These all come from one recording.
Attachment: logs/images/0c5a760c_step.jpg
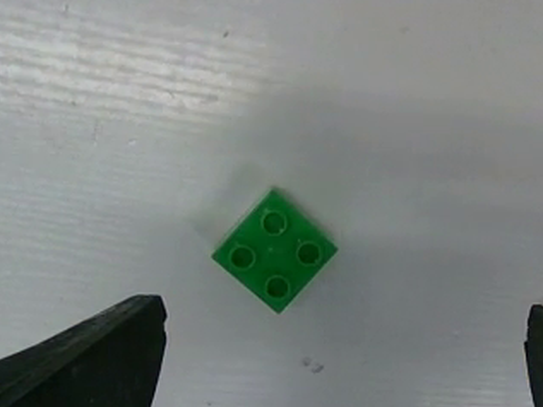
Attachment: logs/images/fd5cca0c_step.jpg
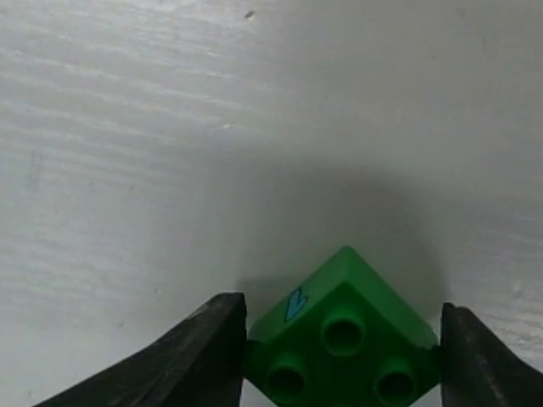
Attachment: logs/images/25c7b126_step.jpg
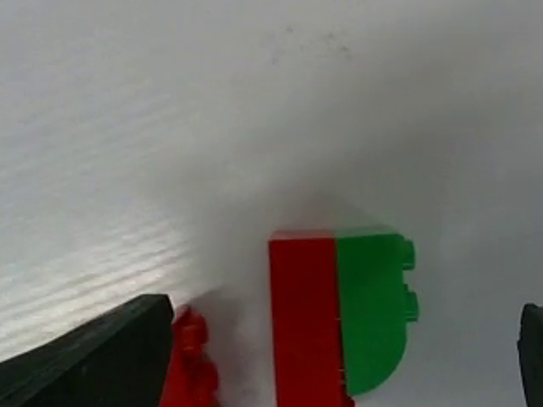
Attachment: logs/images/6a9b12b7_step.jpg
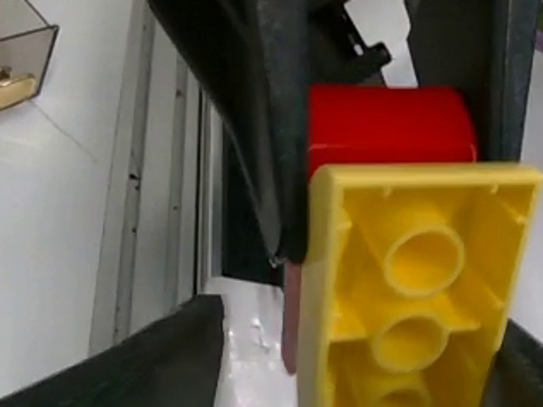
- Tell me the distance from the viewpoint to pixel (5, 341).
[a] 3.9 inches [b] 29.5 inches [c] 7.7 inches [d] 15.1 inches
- [d] 15.1 inches
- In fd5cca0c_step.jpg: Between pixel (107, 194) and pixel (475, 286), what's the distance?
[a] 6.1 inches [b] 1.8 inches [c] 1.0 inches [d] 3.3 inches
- [d] 3.3 inches
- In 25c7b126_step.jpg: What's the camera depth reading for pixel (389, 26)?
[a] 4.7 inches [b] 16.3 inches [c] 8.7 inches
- [c] 8.7 inches
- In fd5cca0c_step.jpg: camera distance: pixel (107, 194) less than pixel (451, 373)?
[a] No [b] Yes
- [a] No
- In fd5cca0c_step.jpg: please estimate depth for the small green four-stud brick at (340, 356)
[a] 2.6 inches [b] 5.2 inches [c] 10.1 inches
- [b] 5.2 inches
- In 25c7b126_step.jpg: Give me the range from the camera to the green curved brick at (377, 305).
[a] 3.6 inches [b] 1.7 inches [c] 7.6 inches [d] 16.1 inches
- [c] 7.6 inches
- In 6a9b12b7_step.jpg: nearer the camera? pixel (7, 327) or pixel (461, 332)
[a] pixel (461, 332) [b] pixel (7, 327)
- [a] pixel (461, 332)
